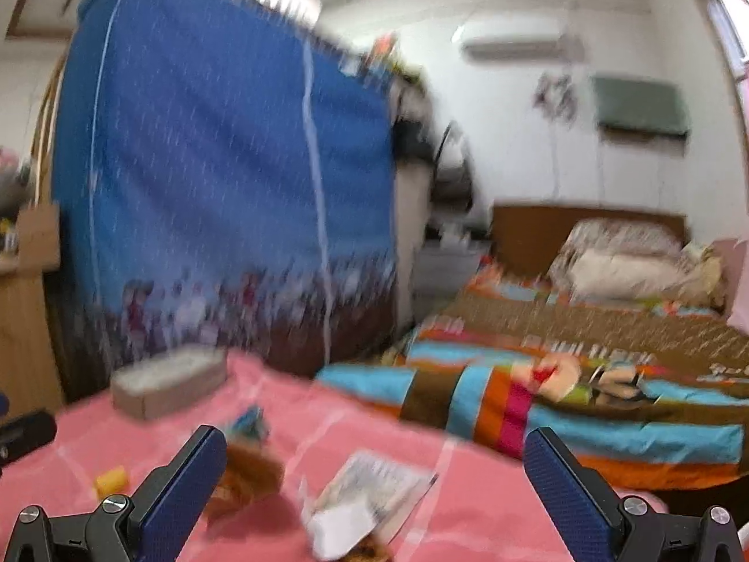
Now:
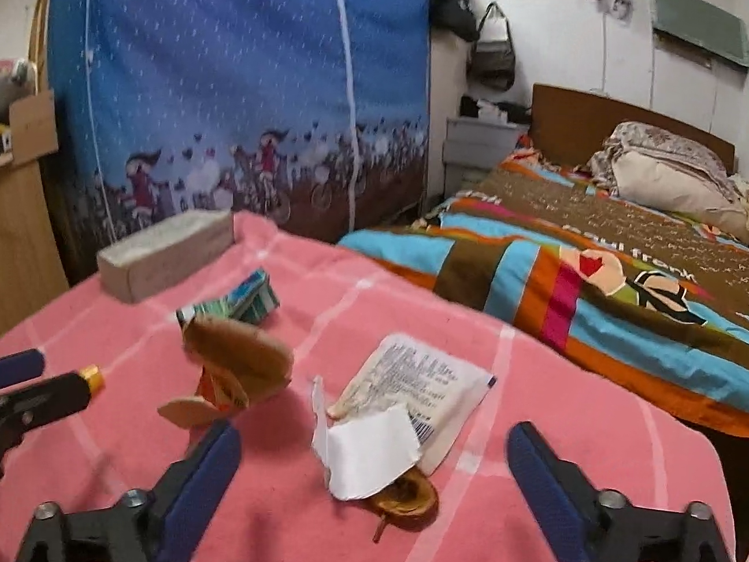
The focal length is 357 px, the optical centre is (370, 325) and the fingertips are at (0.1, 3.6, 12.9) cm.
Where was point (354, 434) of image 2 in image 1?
[330, 518]
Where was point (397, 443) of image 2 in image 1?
[359, 521]
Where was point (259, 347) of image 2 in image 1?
[260, 461]
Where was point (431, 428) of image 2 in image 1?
[386, 511]
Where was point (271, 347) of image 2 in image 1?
[268, 460]
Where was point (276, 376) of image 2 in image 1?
[272, 481]
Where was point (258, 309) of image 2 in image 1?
[254, 436]
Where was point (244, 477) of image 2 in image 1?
[248, 548]
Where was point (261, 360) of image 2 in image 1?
[261, 469]
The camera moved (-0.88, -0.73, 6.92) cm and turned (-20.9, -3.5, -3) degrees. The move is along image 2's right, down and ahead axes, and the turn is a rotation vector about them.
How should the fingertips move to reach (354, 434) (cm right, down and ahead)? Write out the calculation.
Same point in image 1: (330, 518)
Lens distortion: too large to triangulate
Depth ~ 14.5 cm
Right of the camera ~ -0.7 cm
Down from the camera ~ 4.6 cm
From the fingertips = (right, down, depth) - fingertips = (-0.7, 4.6, 14.5) - (0.1, 3.6, 12.9) = (-0.8, 1.0, 1.6) cm
Between the fingers? maybe
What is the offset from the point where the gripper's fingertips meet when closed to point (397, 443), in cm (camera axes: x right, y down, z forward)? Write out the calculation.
Same point in image 1: (359, 521)
Lens distortion: too large to triangulate
Depth ~ 13.1 cm
Right of the camera ~ 1.0 cm
Down from the camera ~ 4.5 cm
From the fingertips = (right, down, depth) - fingertips = (1.0, 4.5, 13.1) - (0.1, 3.6, 12.9) = (0.9, 0.9, 0.2) cm
Between the fingers? yes
